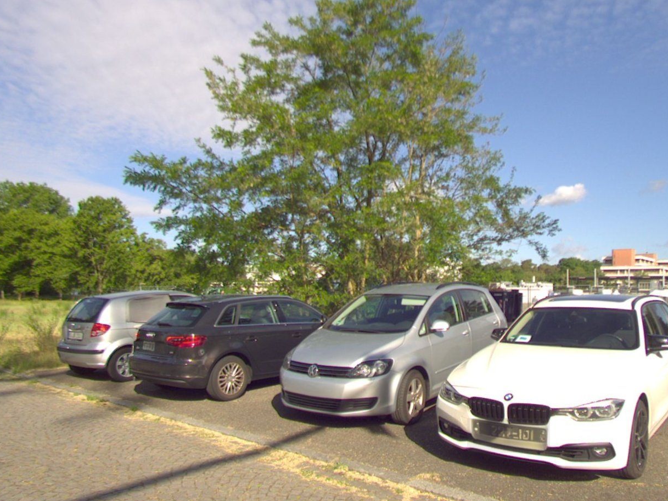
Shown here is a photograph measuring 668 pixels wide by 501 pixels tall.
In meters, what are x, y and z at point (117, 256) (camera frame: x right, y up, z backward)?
(-22.25, -0.67, -59.63)

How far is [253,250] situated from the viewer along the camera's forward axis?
13736mm

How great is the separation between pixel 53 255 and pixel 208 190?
61.6 meters

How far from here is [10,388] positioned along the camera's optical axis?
30.5 feet

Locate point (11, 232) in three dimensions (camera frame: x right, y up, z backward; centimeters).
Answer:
(-3874, 197, -7084)

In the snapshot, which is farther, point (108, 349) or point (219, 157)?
point (219, 157)

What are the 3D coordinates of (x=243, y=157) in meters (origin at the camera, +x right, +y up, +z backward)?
(-2.27, 2.31, -14.48)

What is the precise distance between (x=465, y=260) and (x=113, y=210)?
5491cm

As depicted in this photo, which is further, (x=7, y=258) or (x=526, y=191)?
(x=7, y=258)

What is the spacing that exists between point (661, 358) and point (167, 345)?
611cm

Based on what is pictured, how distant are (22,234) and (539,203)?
7126cm

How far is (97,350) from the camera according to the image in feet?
30.3

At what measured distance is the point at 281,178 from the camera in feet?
48.3

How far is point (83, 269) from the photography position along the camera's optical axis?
61.1 metres

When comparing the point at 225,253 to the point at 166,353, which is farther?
the point at 225,253

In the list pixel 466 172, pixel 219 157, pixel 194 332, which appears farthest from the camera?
pixel 466 172

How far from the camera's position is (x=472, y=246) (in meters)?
19.2

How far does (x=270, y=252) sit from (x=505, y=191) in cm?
906

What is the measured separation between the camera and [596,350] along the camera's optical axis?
4833 mm

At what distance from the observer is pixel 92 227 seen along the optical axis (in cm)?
6032

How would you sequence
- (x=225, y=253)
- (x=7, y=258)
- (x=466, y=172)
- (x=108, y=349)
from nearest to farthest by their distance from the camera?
(x=108, y=349), (x=225, y=253), (x=466, y=172), (x=7, y=258)

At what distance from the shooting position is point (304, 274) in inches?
562

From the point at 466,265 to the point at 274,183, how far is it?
915 cm
